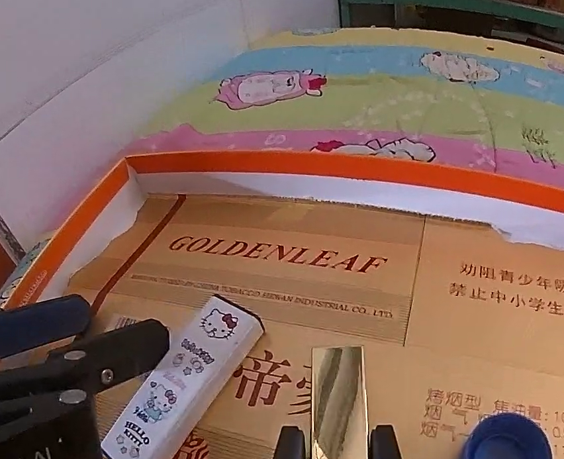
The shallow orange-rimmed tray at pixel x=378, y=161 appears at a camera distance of 20 cm.
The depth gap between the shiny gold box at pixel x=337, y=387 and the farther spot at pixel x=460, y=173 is 7 cm.
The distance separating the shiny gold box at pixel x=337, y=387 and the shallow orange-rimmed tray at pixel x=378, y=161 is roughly 12 cm.
